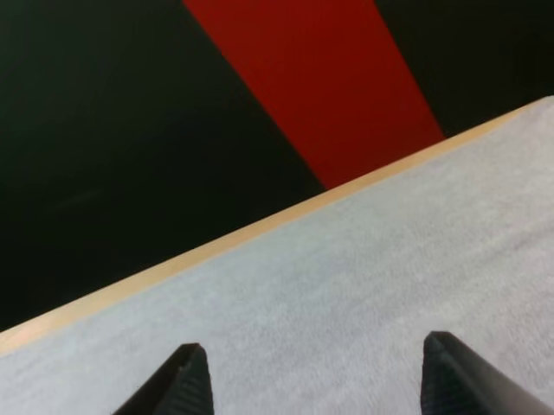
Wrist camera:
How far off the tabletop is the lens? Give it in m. roughly 0.434 metres
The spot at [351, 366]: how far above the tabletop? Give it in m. roughly 0.000 metres
